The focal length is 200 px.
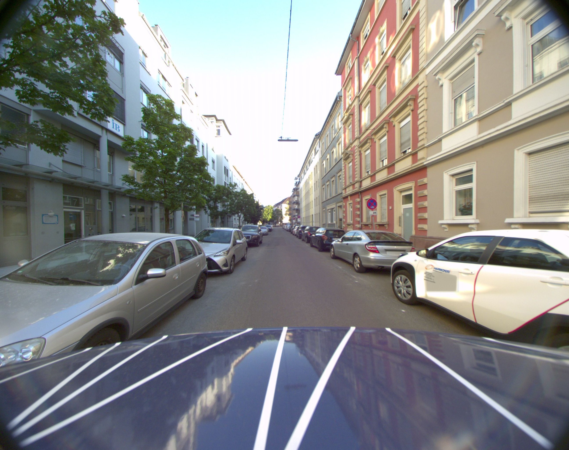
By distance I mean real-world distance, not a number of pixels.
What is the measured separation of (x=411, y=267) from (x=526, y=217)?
490cm

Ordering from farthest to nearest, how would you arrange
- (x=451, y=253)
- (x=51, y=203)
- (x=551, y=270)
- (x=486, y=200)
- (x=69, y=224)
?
1. (x=69, y=224)
2. (x=51, y=203)
3. (x=486, y=200)
4. (x=451, y=253)
5. (x=551, y=270)

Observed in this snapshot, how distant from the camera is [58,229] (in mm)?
8993

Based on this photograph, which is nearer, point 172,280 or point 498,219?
point 172,280

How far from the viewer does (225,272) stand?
6194 millimetres

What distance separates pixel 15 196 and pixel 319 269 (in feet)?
41.1

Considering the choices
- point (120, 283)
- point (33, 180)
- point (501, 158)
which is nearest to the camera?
point (120, 283)

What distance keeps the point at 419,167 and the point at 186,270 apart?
10380 millimetres

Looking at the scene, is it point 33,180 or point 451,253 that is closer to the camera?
point 451,253

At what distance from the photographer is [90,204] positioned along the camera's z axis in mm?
12765

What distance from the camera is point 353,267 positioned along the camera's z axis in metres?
6.72

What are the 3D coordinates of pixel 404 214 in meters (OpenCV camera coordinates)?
(6.70, -0.72, 11.22)

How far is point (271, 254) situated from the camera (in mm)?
11634

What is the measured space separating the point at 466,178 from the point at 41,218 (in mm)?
17026

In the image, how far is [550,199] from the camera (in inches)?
202

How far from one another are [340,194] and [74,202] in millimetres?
20846

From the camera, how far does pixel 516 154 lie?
18.6ft

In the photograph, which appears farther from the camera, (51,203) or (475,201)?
(51,203)

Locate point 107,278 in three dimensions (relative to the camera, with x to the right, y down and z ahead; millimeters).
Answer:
(-2207, 638, 2480)

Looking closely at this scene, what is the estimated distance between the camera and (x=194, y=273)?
4106 mm

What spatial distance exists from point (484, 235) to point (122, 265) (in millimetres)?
9621

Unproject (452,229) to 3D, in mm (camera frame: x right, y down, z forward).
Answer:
(6568, 103, 7839)

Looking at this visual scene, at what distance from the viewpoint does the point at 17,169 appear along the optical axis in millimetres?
6765
